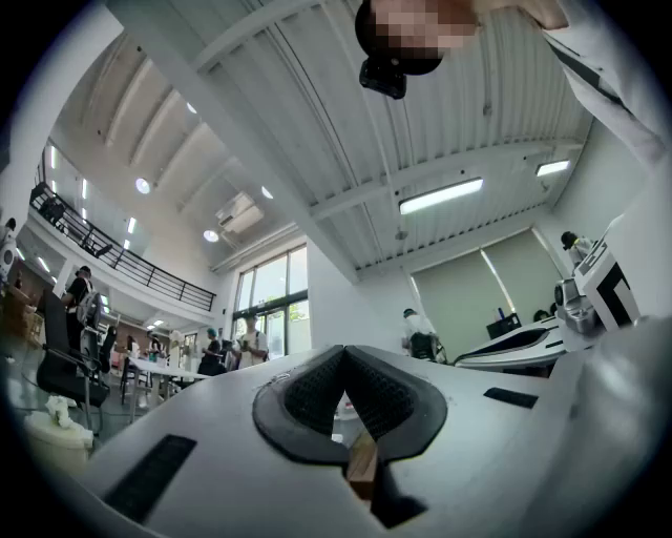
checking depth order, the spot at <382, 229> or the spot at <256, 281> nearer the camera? The spot at <382, 229>.
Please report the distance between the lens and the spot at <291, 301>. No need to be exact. 13 ft.
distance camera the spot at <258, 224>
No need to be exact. 17 ft.
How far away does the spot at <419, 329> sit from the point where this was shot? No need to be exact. 6 ft.
